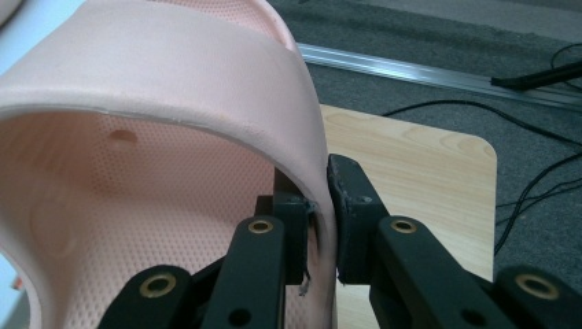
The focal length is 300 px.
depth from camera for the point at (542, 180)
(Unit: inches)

~39.5 in

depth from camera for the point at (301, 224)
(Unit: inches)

~2.9 in

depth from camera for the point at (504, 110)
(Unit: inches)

~43.5 in

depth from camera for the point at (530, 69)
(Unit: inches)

~46.2 in

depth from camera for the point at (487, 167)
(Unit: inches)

~12.9 in

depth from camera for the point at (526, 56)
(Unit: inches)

~47.2 in

